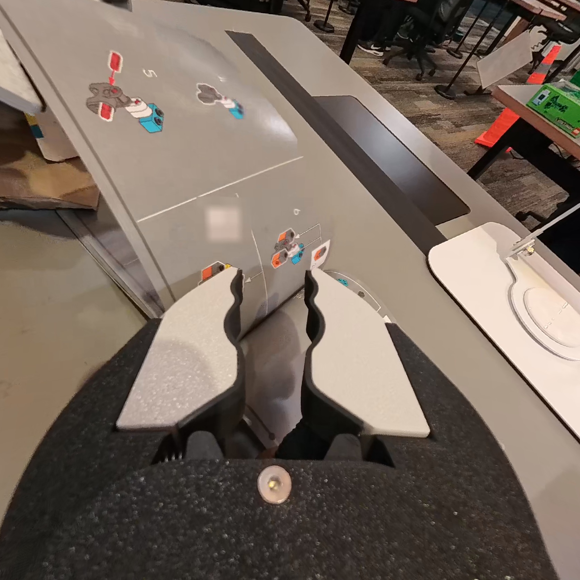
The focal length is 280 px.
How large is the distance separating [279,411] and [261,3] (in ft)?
7.72

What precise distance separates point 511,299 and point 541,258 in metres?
0.10

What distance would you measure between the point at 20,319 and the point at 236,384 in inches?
6.58

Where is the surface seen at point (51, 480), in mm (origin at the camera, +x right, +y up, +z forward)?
(-45, -36, 50)

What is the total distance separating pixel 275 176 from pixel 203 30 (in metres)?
0.42

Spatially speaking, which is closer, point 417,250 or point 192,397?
point 192,397

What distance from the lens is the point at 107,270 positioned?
0.18 m

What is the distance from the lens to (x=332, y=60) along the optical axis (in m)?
0.49

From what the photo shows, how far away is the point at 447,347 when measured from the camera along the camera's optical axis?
0.785ft

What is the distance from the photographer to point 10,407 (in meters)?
0.14

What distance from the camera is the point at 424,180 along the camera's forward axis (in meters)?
0.37

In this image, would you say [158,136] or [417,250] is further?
[417,250]

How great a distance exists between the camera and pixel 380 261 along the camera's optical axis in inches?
10.59

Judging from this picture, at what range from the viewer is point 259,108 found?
17.1cm

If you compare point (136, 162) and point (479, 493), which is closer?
point (479, 493)

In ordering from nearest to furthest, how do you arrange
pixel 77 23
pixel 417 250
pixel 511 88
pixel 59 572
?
pixel 59 572 < pixel 77 23 < pixel 417 250 < pixel 511 88

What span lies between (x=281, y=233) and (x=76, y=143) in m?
0.10

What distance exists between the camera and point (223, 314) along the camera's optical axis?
0.10m

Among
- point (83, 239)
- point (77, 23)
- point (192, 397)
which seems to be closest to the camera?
point (192, 397)

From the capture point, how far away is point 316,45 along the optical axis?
1.675 feet

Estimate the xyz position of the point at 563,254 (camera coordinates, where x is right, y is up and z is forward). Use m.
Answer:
(1.473, 0.190, 1.602)

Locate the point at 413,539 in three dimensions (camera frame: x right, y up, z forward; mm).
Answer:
(19, -39, 45)
